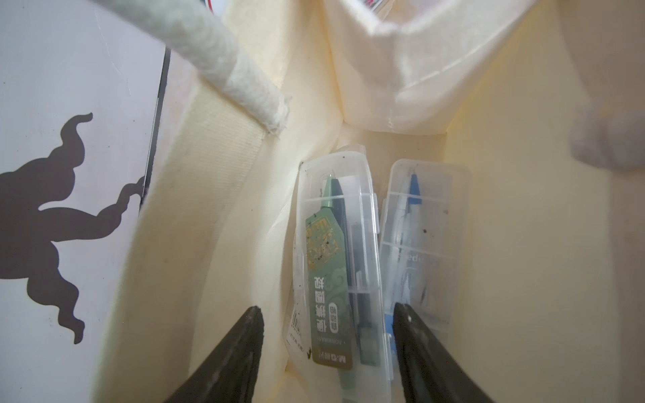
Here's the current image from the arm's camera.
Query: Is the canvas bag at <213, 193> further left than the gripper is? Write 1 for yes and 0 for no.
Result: 1
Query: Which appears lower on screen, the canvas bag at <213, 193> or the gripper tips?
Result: the gripper tips
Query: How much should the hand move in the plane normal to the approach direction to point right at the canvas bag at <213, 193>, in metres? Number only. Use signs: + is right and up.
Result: [-0.038, 0.053]
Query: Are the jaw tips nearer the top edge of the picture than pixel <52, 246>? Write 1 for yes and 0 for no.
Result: 0
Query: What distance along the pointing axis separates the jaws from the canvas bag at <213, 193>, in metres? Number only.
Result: 0.006
